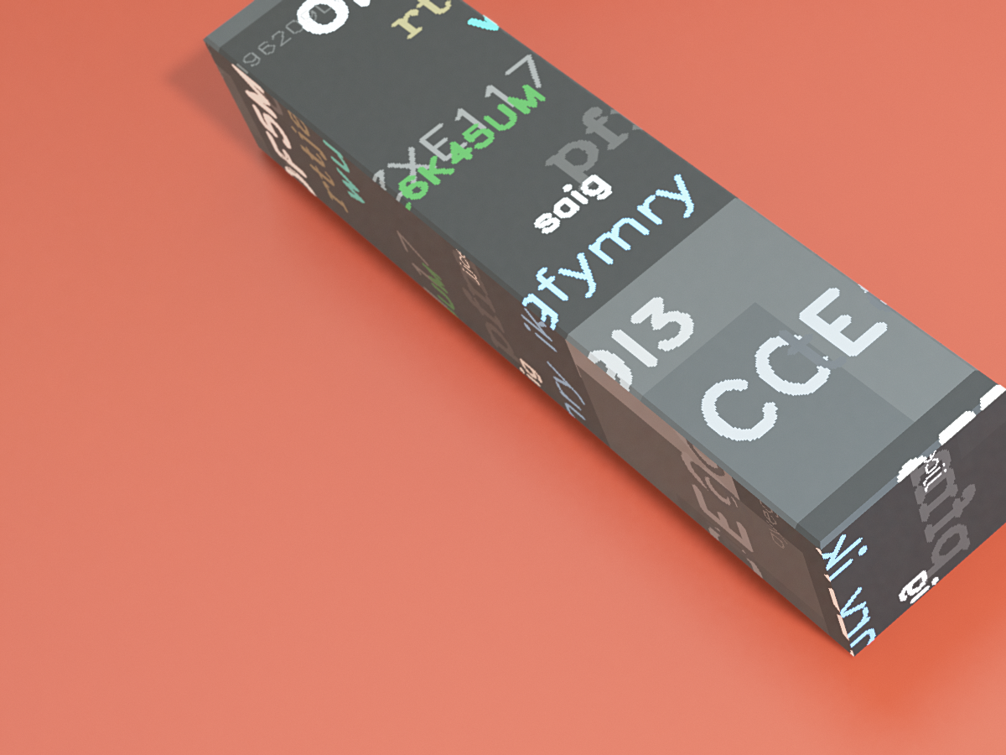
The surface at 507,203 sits 455 millimeters from the camera.
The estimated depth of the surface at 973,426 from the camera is 400 millimeters.
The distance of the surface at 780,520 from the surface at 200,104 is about 207 millimeters.
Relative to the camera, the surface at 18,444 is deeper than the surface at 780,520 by 103 millimeters.
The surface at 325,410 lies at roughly 484 millimeters from the camera.
